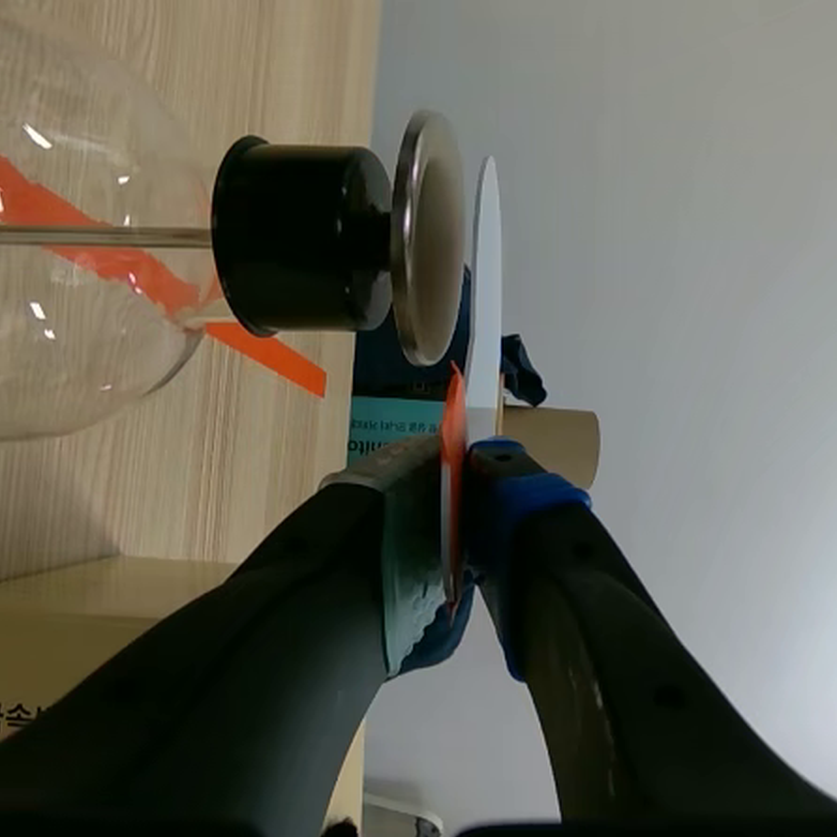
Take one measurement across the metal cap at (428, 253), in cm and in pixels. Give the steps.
True size ≈ 4.7 cm
Edge pixels: (428, 111), (428, 365)
Apparent size = 365 − 111 = 254 px
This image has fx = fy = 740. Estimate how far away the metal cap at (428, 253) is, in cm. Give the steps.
Depth = focal length × true size ÷ apparent size = 740 × 4.7 ÷ 254 = 13.7 cm
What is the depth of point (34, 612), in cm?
20.3
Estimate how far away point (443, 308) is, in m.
0.157
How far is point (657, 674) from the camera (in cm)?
6.9
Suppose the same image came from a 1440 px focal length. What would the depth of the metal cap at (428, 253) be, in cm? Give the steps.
Depth = focal length × true size ÷ apparent size = 1440 × 4.7 ÷ 254 = 26.6 cm
